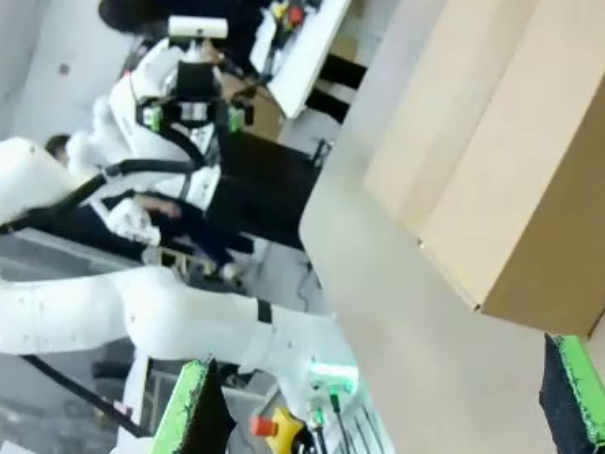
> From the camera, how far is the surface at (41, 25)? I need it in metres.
about 5.521 metres
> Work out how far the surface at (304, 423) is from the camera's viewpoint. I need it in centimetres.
about 104.9 centimetres
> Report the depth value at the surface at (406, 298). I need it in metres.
about 0.641 metres
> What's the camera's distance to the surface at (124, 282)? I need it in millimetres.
about 871 millimetres
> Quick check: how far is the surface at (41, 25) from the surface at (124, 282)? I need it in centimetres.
about 565.8 centimetres
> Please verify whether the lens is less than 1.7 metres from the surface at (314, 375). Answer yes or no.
yes
